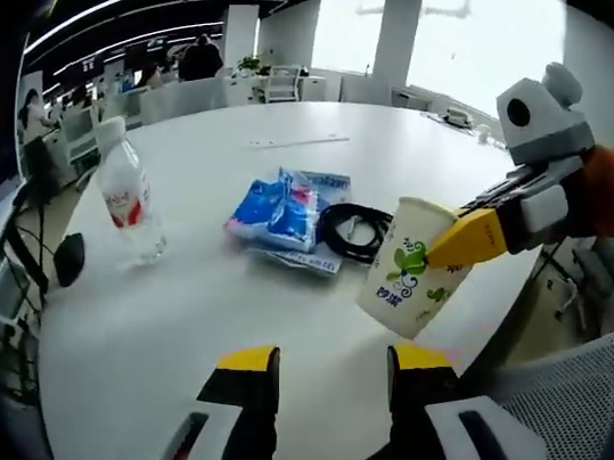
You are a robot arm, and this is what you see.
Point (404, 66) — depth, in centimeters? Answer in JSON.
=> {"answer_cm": 231.6}
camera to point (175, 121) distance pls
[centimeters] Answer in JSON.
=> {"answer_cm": 81.5}
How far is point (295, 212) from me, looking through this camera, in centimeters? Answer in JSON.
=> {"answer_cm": 31.5}
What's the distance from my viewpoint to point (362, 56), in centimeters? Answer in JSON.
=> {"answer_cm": 287.6}
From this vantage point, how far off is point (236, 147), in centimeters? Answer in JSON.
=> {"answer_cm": 54.5}
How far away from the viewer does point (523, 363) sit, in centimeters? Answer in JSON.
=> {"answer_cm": 14.2}
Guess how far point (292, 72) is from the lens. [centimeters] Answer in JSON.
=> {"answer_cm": 289.8}
